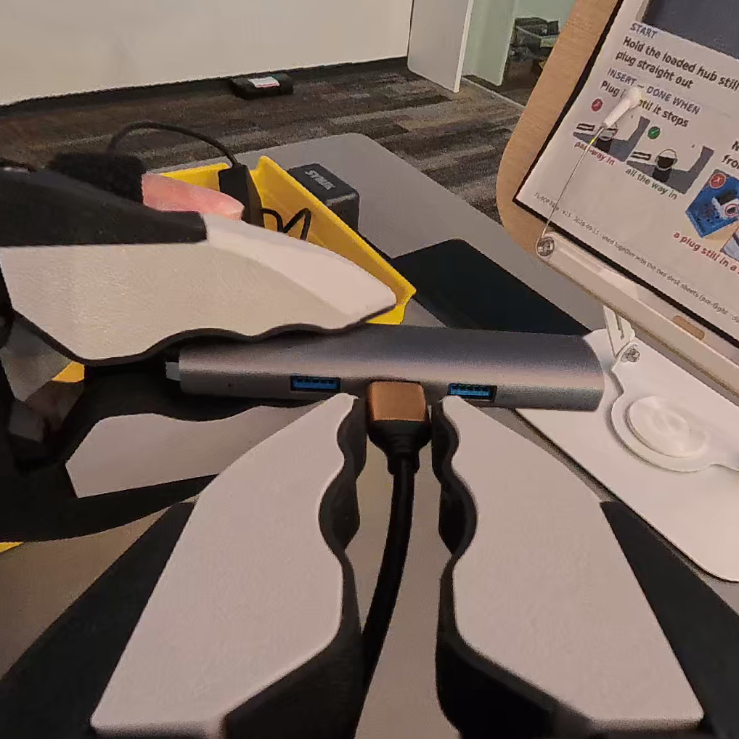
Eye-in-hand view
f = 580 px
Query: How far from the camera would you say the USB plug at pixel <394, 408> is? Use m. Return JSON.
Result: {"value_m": 0.139}
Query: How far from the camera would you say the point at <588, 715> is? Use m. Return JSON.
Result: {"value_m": 0.059}
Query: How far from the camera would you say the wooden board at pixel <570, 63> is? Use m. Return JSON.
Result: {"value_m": 0.371}
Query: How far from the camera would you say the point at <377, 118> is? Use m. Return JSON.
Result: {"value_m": 2.934}
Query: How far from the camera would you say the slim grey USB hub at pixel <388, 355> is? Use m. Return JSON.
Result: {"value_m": 0.153}
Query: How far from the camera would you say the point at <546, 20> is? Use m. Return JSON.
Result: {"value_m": 3.995}
